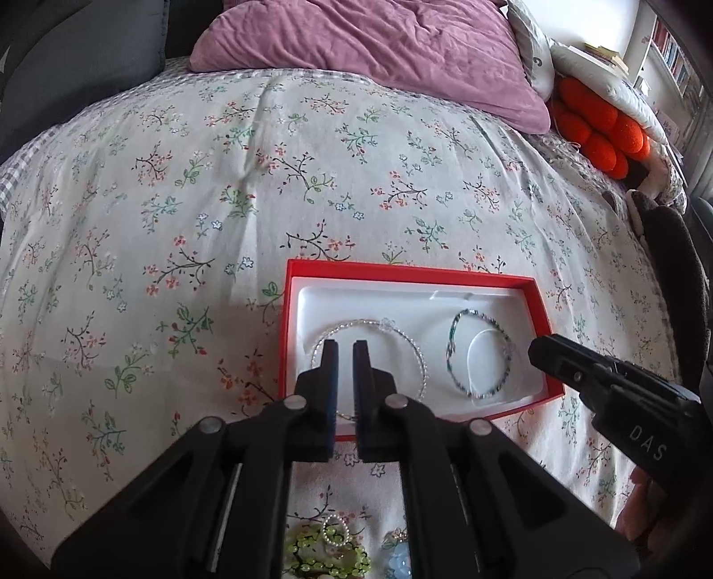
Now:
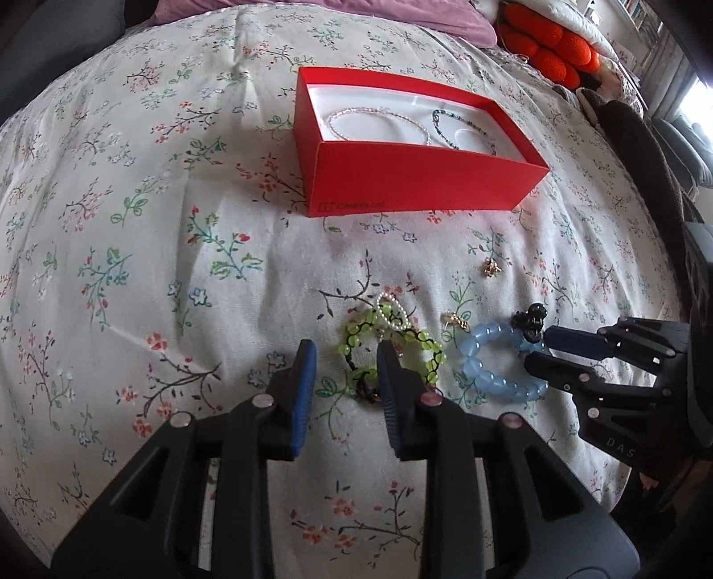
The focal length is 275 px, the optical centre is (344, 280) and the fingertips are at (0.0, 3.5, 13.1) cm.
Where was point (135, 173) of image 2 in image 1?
[126, 327]
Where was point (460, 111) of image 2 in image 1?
[488, 299]
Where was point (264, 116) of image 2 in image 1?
[259, 280]
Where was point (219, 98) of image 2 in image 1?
[214, 239]
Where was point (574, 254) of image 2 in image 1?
[566, 447]
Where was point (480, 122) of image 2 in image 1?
[507, 315]
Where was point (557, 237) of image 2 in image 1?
[556, 432]
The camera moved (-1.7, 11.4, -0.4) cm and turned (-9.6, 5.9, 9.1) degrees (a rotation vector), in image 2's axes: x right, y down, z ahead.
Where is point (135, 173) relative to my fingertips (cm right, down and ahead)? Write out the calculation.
In image 1: (126, 327)
Lens distortion: too large to triangulate
Depth ≈ 14.2 cm
Right of the camera ≈ -14.9 cm
Down from the camera ≈ -7.6 cm
Offset = (right, down, depth) - fingertips = (-14.9, -7.6, 14.2) - (0.0, 3.5, 13.1) = (-14.9, -11.1, 1.1) cm
Between the fingers? no
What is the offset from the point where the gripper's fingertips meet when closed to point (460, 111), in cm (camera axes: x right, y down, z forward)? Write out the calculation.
In image 1: (488, 299)
Lens distortion: too large to triangulate
Depth ≈ 18.5 cm
Right of the camera ≈ 9.8 cm
Down from the camera ≈ -14.3 cm
Offset = (right, down, depth) - fingertips = (9.8, -14.3, 18.5) - (0.0, 3.5, 13.1) = (9.8, -17.8, 5.4) cm
Between the fingers? no
